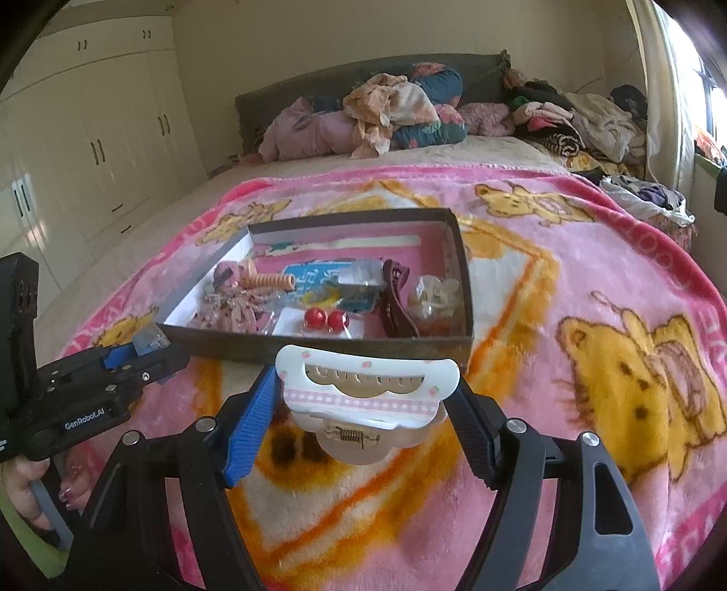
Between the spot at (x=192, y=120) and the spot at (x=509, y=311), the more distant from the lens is the spot at (x=192, y=120).
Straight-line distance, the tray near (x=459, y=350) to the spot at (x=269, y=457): 14.1 cm.
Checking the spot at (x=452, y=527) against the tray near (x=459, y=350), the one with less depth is the spot at (x=452, y=527).
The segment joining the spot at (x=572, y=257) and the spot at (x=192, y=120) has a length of 320.8 cm.
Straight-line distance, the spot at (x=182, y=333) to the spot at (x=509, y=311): 29.0 cm.
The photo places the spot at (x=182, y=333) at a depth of 21.2 cm.
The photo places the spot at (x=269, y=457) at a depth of 15.4 cm.
